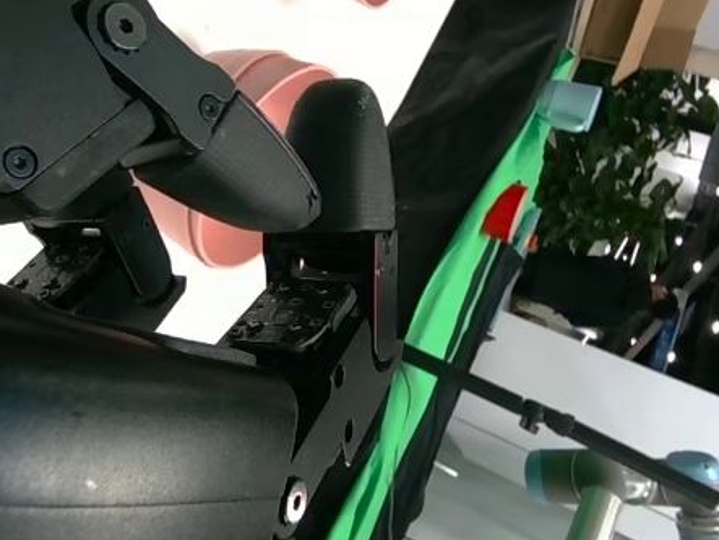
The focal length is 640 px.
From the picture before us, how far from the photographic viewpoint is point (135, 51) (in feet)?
0.268

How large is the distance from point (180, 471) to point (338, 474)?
0.929 metres

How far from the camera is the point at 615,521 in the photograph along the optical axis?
1.533 metres

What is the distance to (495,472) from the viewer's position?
2.344m

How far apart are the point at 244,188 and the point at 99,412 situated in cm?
4.8

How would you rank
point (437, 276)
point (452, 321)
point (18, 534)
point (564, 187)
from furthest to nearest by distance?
point (564, 187), point (452, 321), point (437, 276), point (18, 534)

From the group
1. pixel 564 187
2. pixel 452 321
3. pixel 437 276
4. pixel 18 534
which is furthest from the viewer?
pixel 564 187

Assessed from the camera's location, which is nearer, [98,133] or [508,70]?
[98,133]

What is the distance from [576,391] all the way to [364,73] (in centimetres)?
170.3

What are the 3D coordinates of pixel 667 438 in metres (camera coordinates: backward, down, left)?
(-1.964, 0.493, -0.901)

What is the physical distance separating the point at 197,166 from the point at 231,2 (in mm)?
299

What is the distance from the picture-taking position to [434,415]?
1.310 meters

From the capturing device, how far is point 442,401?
1.331 meters

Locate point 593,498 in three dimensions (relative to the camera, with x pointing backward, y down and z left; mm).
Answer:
(-1566, 535, -545)

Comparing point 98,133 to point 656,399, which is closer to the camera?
point 98,133

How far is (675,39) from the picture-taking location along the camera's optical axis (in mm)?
1697

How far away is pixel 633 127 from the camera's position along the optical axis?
287.7cm

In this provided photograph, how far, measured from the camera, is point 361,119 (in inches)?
5.01

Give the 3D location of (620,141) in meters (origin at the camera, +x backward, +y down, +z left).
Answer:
(-2.915, -0.576, -1.164)

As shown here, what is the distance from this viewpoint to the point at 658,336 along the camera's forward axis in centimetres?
458.2

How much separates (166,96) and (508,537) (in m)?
2.572

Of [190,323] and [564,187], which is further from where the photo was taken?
[564,187]
